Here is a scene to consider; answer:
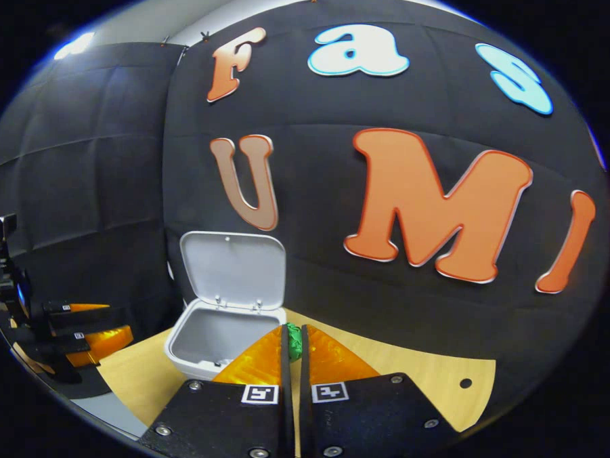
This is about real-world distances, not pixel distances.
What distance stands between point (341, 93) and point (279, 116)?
16.4 cm

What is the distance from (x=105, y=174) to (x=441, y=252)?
1.05 metres

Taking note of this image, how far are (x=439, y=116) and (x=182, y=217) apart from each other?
0.92 meters

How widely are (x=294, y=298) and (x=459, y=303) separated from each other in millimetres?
476

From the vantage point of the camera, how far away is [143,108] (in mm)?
556

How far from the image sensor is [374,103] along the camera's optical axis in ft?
1.18

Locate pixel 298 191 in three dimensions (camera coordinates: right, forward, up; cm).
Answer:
(-1.5, 50.5, 10.0)

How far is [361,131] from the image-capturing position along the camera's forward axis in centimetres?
38.7

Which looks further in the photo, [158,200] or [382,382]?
[158,200]

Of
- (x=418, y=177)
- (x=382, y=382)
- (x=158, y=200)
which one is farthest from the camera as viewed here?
(x=158, y=200)

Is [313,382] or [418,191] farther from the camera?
[418,191]

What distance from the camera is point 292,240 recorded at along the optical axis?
55.9 cm

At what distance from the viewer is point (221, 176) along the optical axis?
61.8 centimetres

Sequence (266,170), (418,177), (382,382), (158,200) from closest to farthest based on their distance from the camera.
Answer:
(382,382) < (418,177) < (266,170) < (158,200)

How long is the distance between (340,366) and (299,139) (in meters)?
0.48

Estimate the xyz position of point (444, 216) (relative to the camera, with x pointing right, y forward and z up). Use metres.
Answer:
(0.278, 0.368, 0.029)

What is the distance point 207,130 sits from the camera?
1.932ft

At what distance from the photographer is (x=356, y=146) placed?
1.319 feet

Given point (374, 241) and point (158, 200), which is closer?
point (374, 241)

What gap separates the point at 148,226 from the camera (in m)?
0.74

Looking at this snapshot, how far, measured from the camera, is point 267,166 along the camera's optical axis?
0.51m

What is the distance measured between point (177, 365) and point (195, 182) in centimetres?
65.3

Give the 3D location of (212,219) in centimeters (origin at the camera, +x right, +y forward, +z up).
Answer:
(-31.8, 70.0, 3.7)
